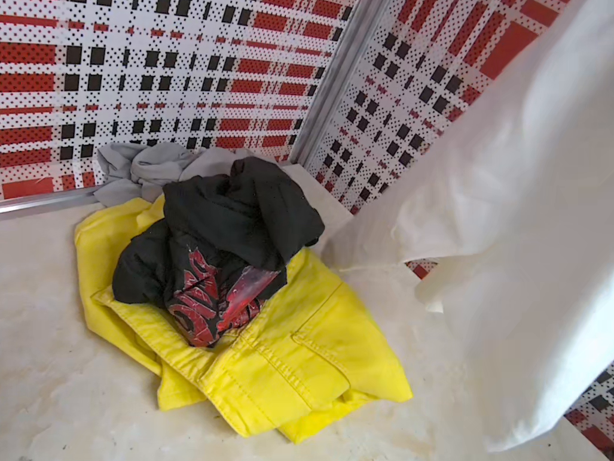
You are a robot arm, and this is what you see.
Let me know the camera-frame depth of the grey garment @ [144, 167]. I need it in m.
Roughly 0.579 m from the viewpoint.
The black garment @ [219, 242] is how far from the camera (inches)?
16.0 in, roughly.
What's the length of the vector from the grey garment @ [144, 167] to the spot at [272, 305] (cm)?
roughly 28.8 cm
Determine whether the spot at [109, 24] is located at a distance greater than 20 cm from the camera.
yes
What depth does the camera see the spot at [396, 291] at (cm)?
I'd say 72.1 cm.
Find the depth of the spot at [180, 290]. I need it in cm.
Its depth is about 39.4 cm.
